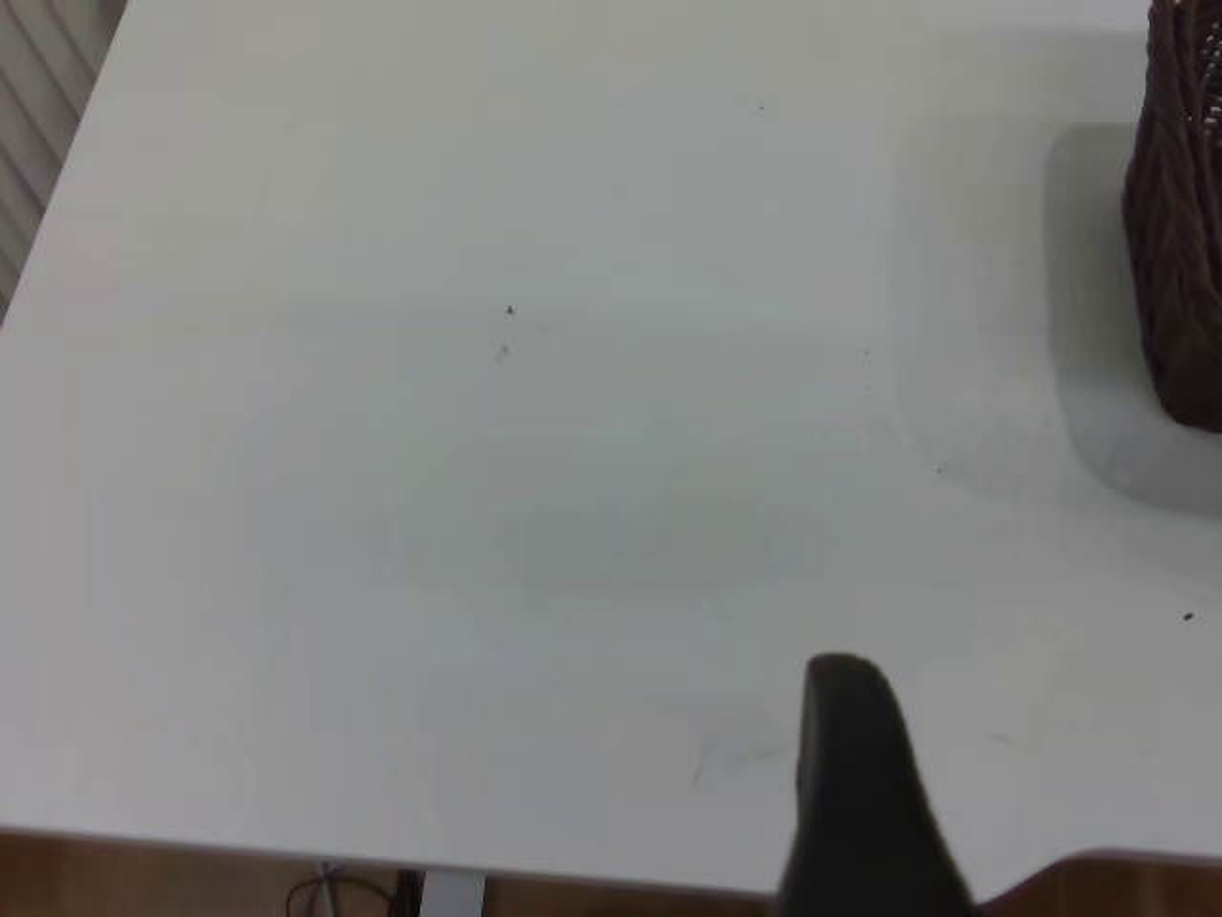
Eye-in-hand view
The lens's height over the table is 17 inches.
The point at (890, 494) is 0 inches above the table.
